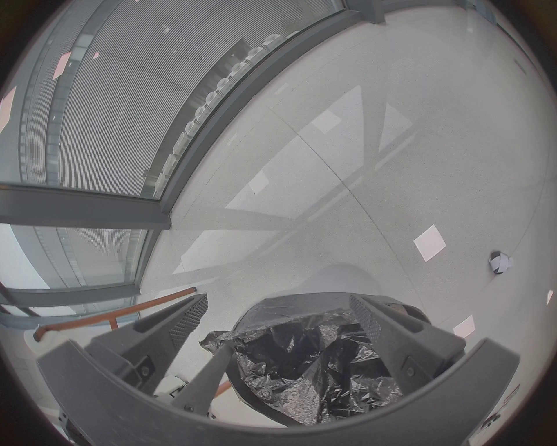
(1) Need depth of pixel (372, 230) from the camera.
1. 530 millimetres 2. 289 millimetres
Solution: 2
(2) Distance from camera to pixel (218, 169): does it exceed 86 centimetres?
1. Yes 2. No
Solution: 2
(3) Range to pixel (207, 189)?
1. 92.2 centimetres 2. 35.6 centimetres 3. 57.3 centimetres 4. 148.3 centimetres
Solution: 3
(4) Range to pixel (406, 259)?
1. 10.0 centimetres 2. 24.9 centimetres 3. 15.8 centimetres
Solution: 2
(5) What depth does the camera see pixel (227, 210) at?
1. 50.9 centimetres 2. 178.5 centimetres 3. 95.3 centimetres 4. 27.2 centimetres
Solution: 1
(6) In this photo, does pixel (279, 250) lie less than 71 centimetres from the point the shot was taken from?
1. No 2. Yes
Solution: 2
